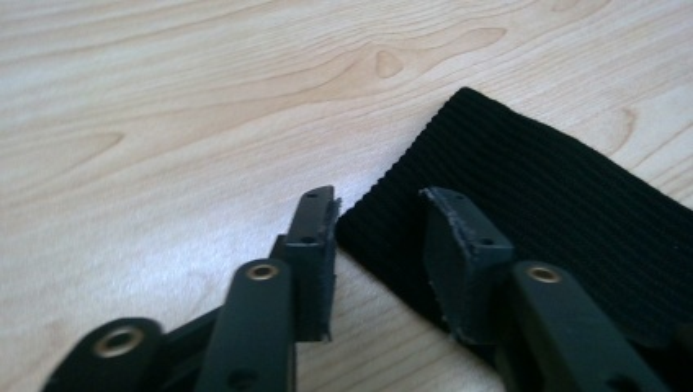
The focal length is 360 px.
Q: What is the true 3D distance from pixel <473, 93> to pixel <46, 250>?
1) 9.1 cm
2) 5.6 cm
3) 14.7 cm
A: 3
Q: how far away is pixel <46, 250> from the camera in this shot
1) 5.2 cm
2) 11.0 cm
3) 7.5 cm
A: 2
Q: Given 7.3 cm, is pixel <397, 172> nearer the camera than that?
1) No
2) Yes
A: 1
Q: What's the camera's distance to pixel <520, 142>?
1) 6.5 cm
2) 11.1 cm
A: 2
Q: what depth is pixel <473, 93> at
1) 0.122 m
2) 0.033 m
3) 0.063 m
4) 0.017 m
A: 1
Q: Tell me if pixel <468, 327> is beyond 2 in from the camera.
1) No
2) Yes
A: 2
